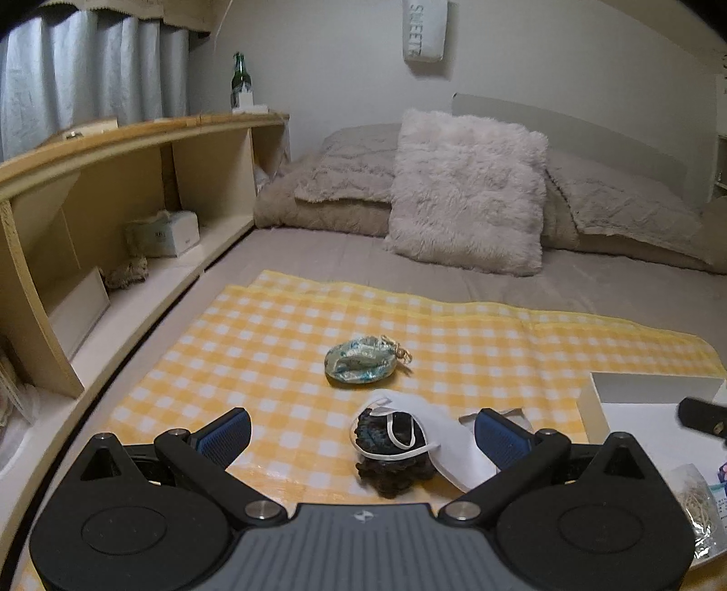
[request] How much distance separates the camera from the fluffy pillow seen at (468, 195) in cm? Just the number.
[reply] 64.3
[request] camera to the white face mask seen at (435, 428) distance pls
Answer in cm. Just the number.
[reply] 28.4
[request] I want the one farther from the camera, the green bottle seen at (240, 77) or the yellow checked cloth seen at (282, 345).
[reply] green bottle
